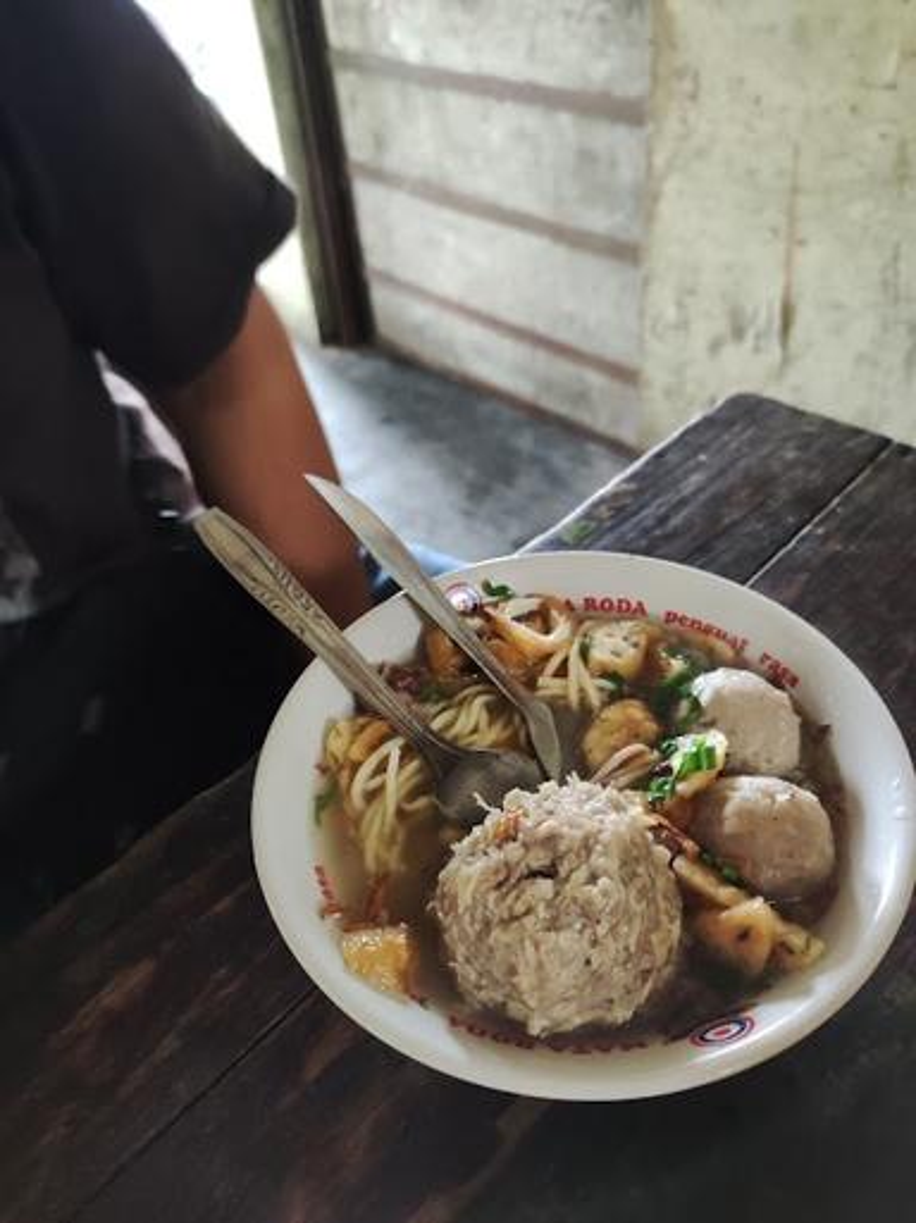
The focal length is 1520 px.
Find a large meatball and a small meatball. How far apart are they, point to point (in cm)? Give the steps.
Large meatball: at (561, 909), depth: about 41.3 cm
Small meatball: at (766, 833), depth: about 44.4 cm
Difference in the image plane: about 6.4 cm
Depth difference = 44.4 - 41.3 = 3.1 cm
Total distance = sqrt(difference in the image plane^2 + depth difference^2) = sqrt(6.4^2 + 3.1^2) = 7.1 cm
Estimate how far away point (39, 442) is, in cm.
54.6
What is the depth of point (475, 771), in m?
0.488
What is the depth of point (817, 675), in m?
0.480
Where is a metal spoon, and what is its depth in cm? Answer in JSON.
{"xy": [363, 678], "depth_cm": 48.1}
